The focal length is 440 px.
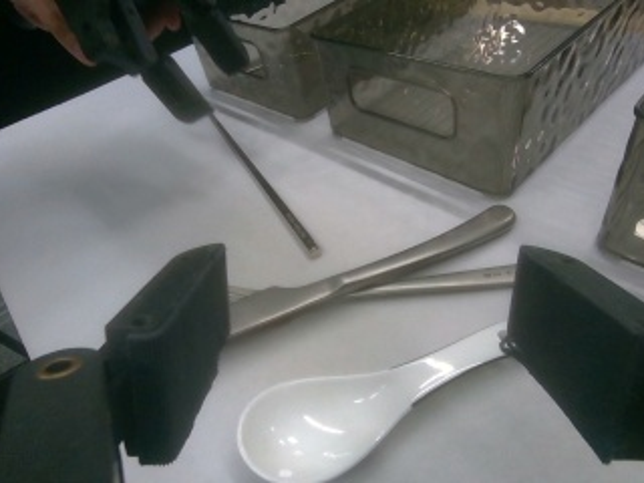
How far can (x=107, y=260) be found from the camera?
0.935ft

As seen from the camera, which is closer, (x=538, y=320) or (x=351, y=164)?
(x=538, y=320)

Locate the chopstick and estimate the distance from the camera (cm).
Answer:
[268,192], 30.3 cm

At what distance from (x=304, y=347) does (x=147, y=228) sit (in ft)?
0.51

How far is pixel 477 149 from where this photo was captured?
0.24 meters

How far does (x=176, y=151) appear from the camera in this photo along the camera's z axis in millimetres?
369

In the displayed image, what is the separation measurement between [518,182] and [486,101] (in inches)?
2.40

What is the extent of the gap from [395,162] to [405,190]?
32 millimetres

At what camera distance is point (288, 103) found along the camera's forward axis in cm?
36.2

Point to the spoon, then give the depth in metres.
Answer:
(347, 417), 0.175 metres

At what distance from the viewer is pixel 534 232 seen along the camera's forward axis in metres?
0.24

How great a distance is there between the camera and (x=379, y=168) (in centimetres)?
30.2

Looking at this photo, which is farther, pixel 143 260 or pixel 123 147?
pixel 123 147

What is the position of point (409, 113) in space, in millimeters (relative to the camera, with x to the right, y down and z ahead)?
(54, -79, 268)

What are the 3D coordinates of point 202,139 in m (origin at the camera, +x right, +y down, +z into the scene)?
(-0.102, -0.087, 0.375)

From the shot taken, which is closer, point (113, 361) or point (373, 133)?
point (113, 361)

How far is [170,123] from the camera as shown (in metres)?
0.41

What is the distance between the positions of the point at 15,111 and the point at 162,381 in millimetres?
1259

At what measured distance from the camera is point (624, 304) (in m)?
0.07
